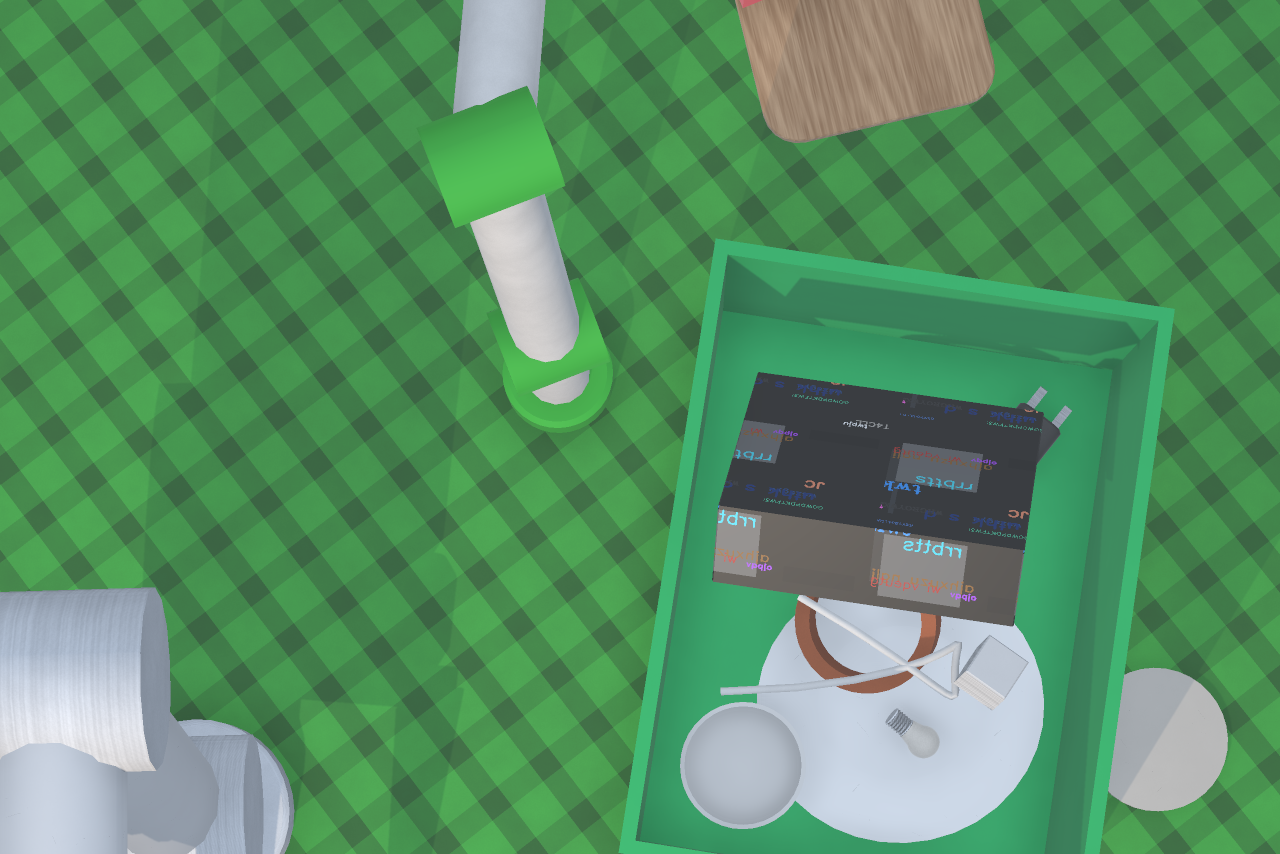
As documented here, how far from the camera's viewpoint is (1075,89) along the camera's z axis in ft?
7.395

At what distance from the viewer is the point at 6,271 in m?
2.247

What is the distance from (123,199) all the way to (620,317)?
1.215 ft

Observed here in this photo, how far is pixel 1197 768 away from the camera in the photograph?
2185 mm

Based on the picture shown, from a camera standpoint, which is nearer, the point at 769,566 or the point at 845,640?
the point at 769,566

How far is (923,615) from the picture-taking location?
207.1cm

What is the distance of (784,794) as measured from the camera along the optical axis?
6.956 ft

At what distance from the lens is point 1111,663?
1.980 metres

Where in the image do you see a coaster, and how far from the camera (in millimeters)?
(1166, 741), 2188 millimeters

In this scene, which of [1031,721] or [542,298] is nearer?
[542,298]

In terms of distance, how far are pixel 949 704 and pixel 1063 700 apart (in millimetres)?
103

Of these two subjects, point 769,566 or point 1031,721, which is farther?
point 1031,721

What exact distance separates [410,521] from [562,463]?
0.116m

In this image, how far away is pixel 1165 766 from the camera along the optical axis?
2.186 m

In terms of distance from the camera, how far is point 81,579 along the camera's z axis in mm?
2217

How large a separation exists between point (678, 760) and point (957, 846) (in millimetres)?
204

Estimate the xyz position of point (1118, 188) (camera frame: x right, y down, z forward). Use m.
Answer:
(0.345, -0.172, 2.244)

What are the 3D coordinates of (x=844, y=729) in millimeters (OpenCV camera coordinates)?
(141, 208, 2145)
